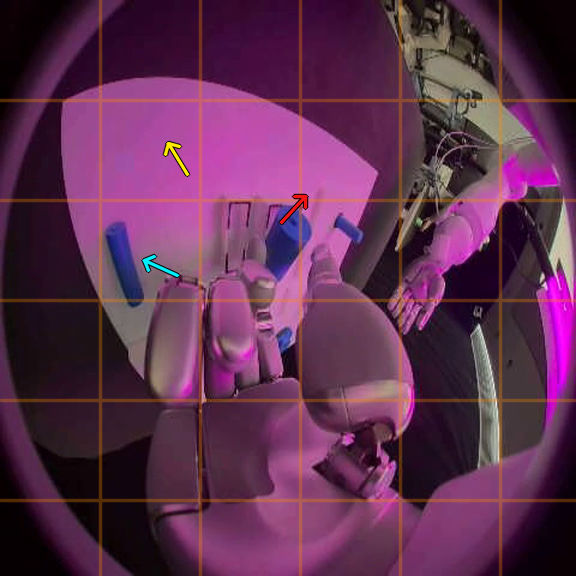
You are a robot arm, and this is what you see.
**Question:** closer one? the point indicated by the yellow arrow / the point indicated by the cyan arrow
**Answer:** The point indicated by the yellow arrow

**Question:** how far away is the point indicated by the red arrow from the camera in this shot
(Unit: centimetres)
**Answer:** 15.3 cm

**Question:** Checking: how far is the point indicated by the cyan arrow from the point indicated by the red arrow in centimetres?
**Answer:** 14.8 cm

